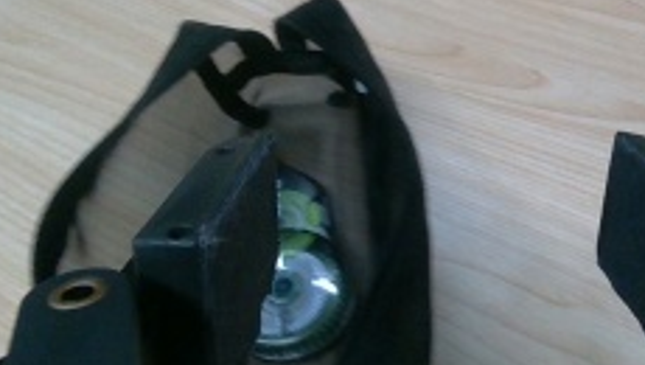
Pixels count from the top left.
What is the depth value of pixel (217,9)?
a) 33.6 cm
b) 12.5 cm
c) 20.5 cm
Answer:
a
What's the distance from my viewpoint to pixel (551,124)?
a) 62.6 cm
b) 39.7 cm
c) 25.2 cm
Answer:
c
Which object has the greater depth, pixel (7,43) or pixel (615,51)?
a) pixel (7,43)
b) pixel (615,51)
Answer:
a
